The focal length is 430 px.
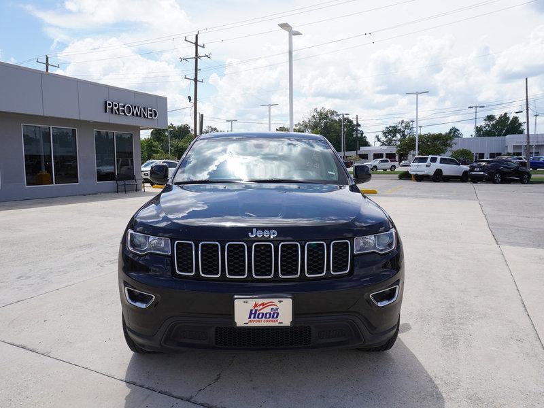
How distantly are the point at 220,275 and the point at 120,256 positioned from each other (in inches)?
29.4

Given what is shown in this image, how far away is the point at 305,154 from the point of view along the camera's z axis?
415 centimetres

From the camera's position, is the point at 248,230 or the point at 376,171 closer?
the point at 248,230

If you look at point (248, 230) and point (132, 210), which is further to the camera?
point (132, 210)

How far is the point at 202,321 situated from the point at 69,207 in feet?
38.2

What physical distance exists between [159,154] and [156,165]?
65.6 metres

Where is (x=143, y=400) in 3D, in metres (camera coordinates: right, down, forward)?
(-0.76, 1.16, 2.54)

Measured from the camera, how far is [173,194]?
10.7 feet

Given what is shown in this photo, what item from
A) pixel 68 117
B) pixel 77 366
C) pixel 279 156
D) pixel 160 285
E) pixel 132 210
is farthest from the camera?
pixel 68 117

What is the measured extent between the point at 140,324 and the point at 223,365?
2.45 feet

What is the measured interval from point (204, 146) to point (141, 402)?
2.45 m

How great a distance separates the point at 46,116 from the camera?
50.1 feet

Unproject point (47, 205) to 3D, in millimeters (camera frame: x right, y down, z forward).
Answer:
(-6873, 31, 13211)

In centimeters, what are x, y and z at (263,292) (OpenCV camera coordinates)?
(-5, 49, 238)

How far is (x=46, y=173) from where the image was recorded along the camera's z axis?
15805 mm

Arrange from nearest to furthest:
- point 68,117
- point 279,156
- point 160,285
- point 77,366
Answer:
point 160,285 < point 77,366 < point 279,156 < point 68,117

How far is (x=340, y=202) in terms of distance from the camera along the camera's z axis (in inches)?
116

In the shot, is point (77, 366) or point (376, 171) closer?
point (77, 366)

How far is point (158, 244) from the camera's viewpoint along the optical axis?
8.41 ft

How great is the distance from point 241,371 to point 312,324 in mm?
813

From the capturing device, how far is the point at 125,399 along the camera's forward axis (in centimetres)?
256

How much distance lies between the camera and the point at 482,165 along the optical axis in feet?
86.7

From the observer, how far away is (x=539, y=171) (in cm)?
4603
